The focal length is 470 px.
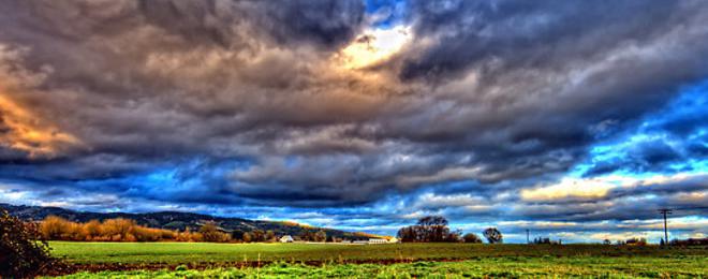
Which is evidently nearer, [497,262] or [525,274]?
[525,274]

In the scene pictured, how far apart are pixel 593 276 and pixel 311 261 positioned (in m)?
34.7

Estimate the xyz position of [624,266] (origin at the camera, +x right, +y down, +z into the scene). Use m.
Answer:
(21.96, 10.31, 38.09)

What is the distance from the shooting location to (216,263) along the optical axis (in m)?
53.9

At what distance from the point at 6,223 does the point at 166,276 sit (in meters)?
14.0

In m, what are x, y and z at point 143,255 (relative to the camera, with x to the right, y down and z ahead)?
(-32.08, 17.71, 71.50)

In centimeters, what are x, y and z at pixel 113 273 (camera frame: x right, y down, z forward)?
(-1818, 1008, 3547)

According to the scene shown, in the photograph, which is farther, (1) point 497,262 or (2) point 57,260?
(1) point 497,262

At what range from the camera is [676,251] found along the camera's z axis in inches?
3024

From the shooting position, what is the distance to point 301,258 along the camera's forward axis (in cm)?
7062

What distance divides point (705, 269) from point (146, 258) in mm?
63053

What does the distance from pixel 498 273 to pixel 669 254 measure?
50892 mm

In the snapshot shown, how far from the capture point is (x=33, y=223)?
113ft

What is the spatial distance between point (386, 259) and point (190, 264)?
22957mm

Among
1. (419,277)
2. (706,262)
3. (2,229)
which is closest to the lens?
(419,277)

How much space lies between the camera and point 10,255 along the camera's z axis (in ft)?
105

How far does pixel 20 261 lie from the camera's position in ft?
106

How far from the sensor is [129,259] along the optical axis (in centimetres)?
6119

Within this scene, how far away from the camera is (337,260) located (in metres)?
57.7

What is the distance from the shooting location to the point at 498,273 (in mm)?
29703

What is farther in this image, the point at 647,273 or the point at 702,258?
the point at 702,258

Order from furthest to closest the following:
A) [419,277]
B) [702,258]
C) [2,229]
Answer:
[702,258] → [2,229] → [419,277]

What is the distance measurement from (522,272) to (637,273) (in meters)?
8.51
